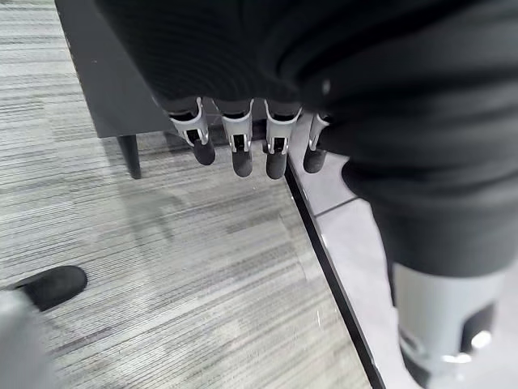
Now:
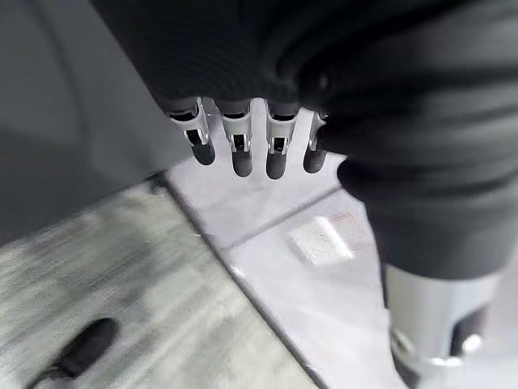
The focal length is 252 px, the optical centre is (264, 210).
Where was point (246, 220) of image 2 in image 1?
hidden
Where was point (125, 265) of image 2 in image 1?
[233, 199]
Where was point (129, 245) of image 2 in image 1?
[239, 185]
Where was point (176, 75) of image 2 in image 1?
on the gripper
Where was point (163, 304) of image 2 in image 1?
[253, 243]
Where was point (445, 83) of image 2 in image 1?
on the gripper
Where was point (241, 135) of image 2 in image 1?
on the gripper
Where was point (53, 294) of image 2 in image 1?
[179, 200]
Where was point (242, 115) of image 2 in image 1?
on the gripper
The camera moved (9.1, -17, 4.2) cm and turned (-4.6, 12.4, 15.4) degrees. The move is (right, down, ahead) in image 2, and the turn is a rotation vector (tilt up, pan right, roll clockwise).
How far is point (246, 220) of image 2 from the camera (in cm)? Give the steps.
In image 1: hidden, so can't triangulate
Estimated depth ≈ 57.7 cm
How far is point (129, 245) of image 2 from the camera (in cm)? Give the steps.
In image 1: (239, 185)
Lens distortion: small
With the camera's turn undone = (239, 185) rotated by (4.6, -12.4, -15.4) degrees = (173, 178)
Shift in y = 178 - 245 = -67 px
Pixels from centre = 178 - 210 = -32 px
Depth = (focal length · move down - pixels from centre · move ahead) / shift = (252 · (-17) - (-32) · 4.2) / (-67) = (-4284 - (-134.4)) / (-67) = -4149.6 / (-67) = 61.9 cm
